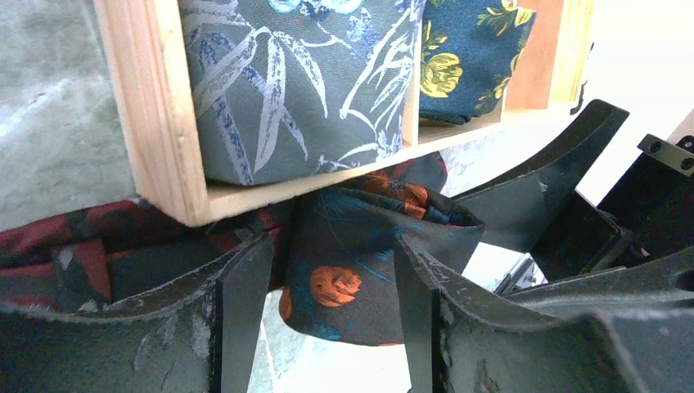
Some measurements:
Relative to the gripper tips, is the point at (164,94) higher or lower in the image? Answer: Higher.
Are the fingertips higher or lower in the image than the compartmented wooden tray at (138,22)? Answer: Lower.
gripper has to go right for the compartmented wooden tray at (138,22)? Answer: Nope.
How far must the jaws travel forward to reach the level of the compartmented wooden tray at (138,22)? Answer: About 1.1 cm.
